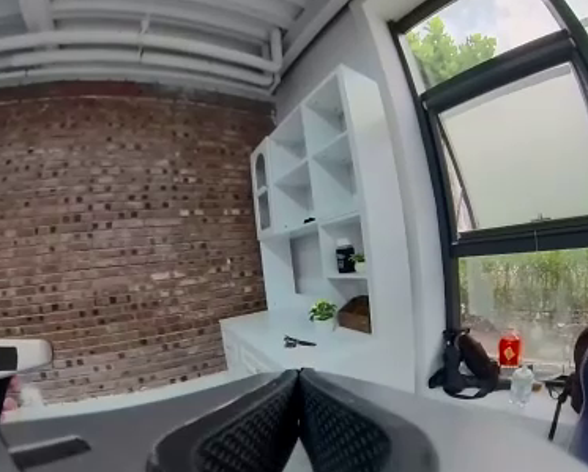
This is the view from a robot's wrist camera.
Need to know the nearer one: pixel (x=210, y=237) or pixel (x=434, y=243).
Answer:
pixel (x=434, y=243)
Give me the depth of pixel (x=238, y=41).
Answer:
roughly 1.661 meters
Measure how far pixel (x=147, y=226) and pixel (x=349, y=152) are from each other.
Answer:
roughly 1.281 meters
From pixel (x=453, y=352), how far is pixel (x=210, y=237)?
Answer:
roughly 1.610 meters
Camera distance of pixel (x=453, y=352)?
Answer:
roughly 0.939 meters
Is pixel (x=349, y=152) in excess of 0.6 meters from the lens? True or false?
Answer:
true
